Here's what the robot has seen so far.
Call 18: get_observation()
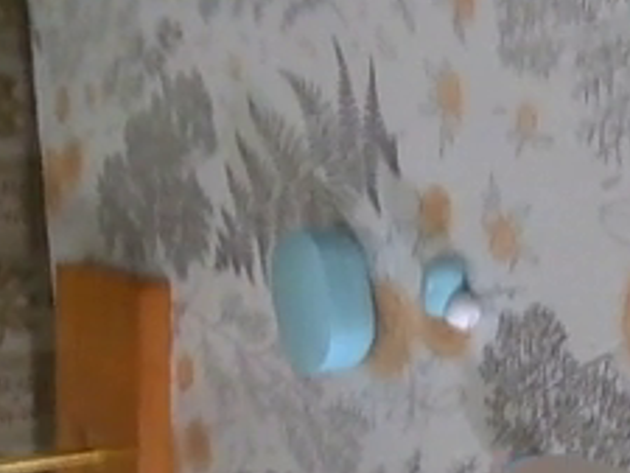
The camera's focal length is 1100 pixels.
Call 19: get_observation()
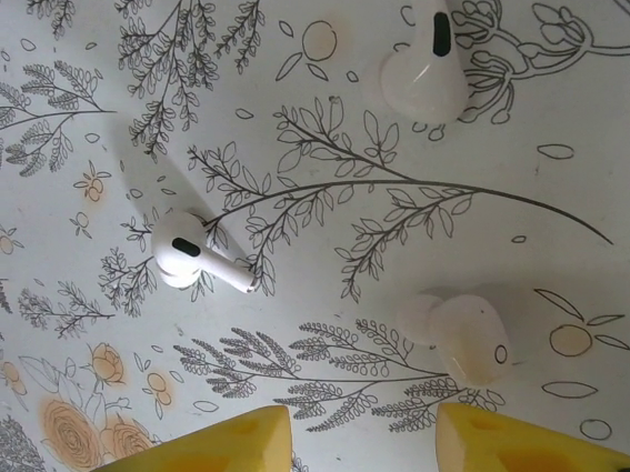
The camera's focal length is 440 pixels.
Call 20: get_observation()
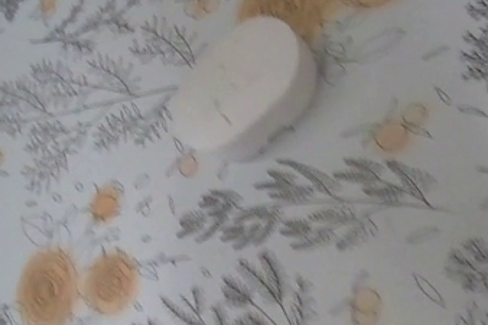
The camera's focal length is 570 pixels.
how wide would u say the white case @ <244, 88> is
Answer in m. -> Roughly 0.057 metres.
